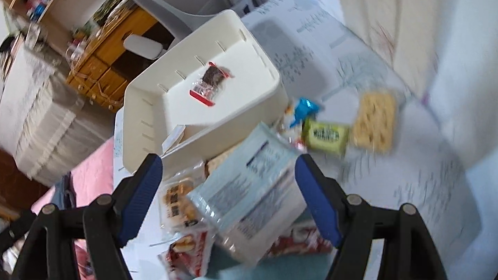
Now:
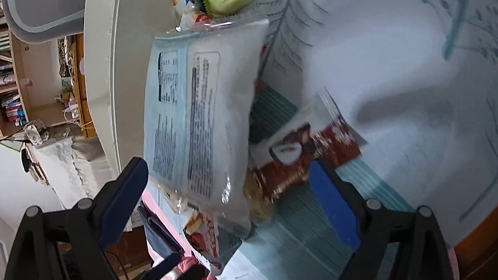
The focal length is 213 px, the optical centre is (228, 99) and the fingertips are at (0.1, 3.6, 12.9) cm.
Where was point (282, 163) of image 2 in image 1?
[293, 239]
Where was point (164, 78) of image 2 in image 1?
[260, 157]
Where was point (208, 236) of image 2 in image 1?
[195, 259]
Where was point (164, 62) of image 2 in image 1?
[268, 149]
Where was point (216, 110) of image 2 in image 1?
[291, 200]
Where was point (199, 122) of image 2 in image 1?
[272, 198]
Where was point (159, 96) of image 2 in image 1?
[248, 163]
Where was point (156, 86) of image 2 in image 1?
[249, 155]
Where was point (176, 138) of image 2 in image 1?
[246, 195]
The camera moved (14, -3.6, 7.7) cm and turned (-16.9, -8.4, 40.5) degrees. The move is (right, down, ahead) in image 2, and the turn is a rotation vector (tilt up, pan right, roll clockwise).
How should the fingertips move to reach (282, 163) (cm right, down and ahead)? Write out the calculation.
Match in image 1: (293, 239)
Lens distortion: too large to triangulate
Depth ≈ 14.0 cm
Right of the camera ≈ 3.7 cm
Down from the camera ≈ 4.4 cm
From the fingertips = (right, down, depth) - fingertips = (3.7, 4.4, 14.0) - (0.1, 3.6, 12.9) = (3.6, 0.8, 1.1) cm
If I closed now, would that point be between the fingertips? maybe
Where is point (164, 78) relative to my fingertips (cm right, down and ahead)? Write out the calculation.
Match in image 1: (260, 157)
Lens distortion: small
With the camera's turn undone = (260, 157) rotated by (16.9, 8.4, -40.5) degrees = (299, 53)
Shift in x = 299 - 164 = 135 px
Pixels from centre = 299 - 228 = 71 px
Depth = (focal length × move right - pixels from centre × move ahead) / shift = (213 × 14 - 71 × 7.7) / 135 = (2982 - 546.7) / 135 = 2435.3 / 135 = 18.0 cm
Right of the camera ≈ -5.7 cm
Down from the camera ≈ -1.9 cm
From the fingertips = (right, down, depth) - fingertips = (-5.7, -1.9, 18.0) - (0.1, 3.6, 12.9) = (-5.8, -5.5, 5.1) cm
If I closed now, would that point be between the fingertips? no
